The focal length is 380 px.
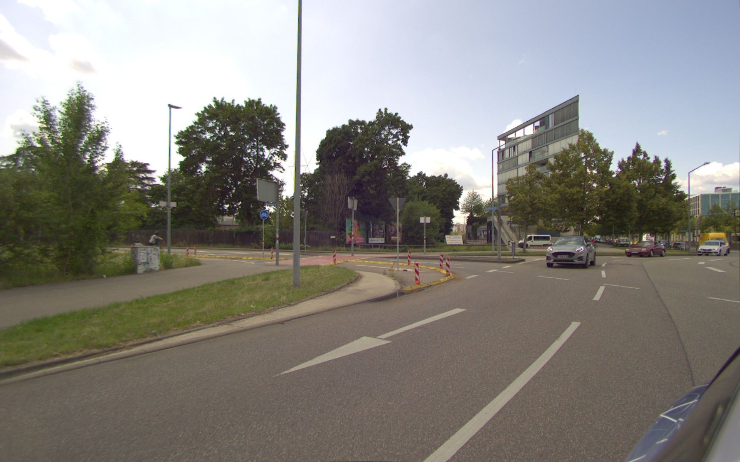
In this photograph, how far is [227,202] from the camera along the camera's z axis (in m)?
53.5

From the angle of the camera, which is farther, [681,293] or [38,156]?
[38,156]

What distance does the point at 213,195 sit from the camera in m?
55.3

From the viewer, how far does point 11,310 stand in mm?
7913

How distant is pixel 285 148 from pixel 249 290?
5220cm

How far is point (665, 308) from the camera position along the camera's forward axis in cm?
779

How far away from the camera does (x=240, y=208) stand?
5262 cm

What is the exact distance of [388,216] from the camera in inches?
1820

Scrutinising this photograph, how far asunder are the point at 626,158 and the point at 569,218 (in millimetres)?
13058

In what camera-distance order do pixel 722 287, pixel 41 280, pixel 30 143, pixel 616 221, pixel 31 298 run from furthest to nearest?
pixel 616 221
pixel 30 143
pixel 41 280
pixel 722 287
pixel 31 298

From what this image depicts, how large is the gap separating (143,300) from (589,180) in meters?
43.0

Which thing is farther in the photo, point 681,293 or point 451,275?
point 451,275

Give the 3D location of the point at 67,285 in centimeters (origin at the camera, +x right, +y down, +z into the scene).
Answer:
(-877, 167, 1127)

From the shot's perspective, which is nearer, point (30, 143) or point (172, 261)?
point (30, 143)

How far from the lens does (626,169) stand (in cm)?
4589

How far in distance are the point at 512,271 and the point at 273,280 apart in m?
9.88

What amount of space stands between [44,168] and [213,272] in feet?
21.6

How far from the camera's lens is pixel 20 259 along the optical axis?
12.3 meters

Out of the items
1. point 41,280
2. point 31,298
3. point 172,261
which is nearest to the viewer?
point 31,298

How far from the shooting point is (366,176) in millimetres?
40612

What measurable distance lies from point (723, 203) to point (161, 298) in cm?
10260

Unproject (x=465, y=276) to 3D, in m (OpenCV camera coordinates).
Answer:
(3.77, 1.81, 14.40)

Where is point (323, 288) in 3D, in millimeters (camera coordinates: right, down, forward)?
(-1099, 1595, 10179)
